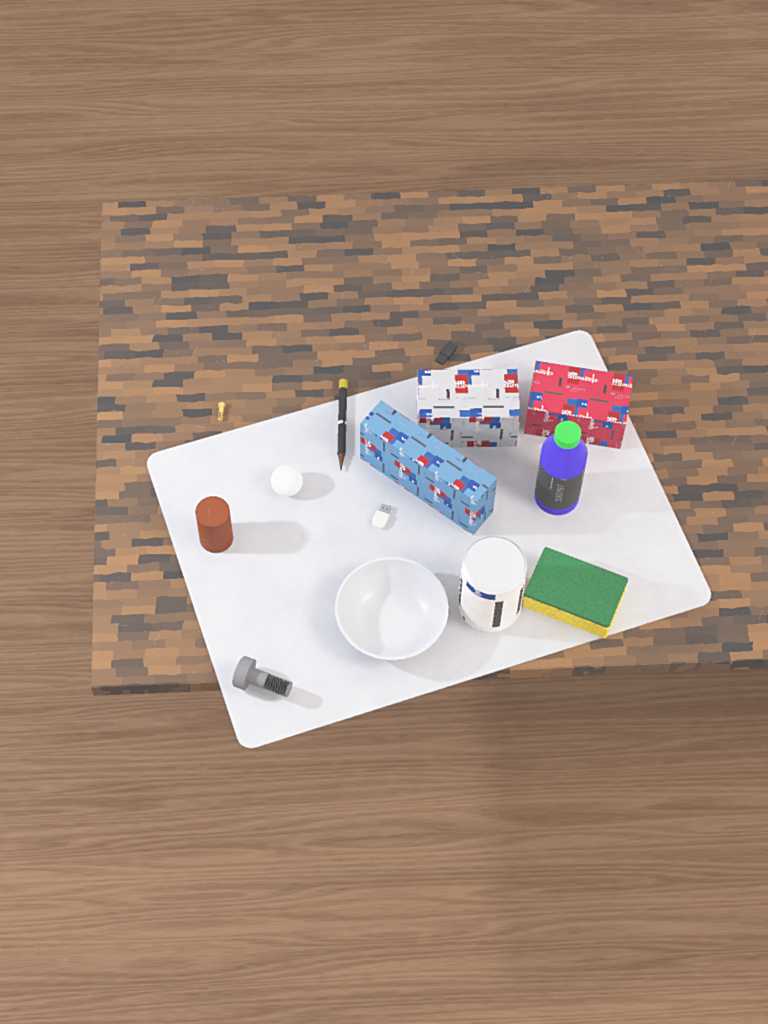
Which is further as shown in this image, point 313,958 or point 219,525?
point 313,958

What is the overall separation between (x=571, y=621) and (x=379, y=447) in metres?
0.31

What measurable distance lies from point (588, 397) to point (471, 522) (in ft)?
0.70

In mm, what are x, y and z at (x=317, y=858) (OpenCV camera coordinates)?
(-96, 499, 2861)

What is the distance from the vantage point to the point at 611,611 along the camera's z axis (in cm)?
230.5

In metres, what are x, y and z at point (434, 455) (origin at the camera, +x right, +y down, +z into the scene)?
(0.060, -0.067, 2.343)

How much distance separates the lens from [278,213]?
8.580ft

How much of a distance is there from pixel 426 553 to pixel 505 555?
0.15 meters

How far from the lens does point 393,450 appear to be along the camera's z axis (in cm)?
235.9

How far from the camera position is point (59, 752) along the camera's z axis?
9.627ft

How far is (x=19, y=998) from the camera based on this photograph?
2.76 metres

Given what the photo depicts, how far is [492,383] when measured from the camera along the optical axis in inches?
94.77

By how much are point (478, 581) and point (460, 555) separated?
0.465 feet

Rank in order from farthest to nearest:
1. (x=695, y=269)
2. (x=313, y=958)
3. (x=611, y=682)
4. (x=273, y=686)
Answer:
(x=611, y=682)
(x=313, y=958)
(x=695, y=269)
(x=273, y=686)

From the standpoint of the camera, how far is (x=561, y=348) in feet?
8.26

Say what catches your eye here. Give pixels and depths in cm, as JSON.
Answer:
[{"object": "box", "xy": [427, 467], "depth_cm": 233.5}, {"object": "can", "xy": [492, 583], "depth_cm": 223.8}]

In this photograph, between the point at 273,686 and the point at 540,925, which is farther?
the point at 540,925

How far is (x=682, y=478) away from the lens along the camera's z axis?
243.2 cm
